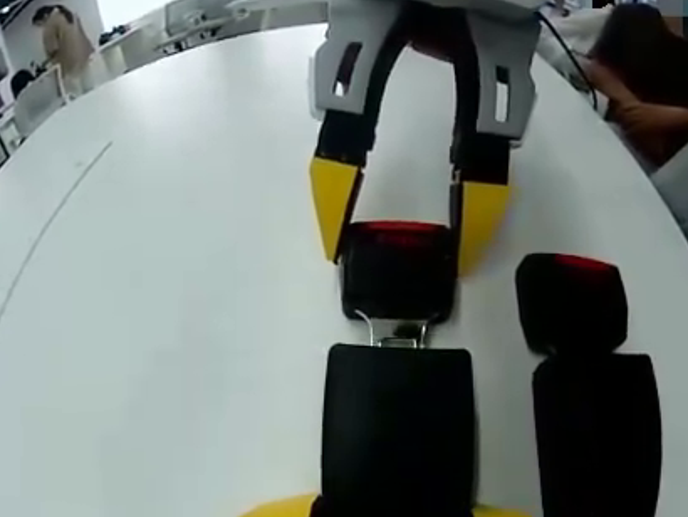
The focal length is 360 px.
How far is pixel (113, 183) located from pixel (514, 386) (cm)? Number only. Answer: 34.8
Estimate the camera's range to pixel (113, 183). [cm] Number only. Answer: 27.7
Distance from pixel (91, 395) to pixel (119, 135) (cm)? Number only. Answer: 33.2
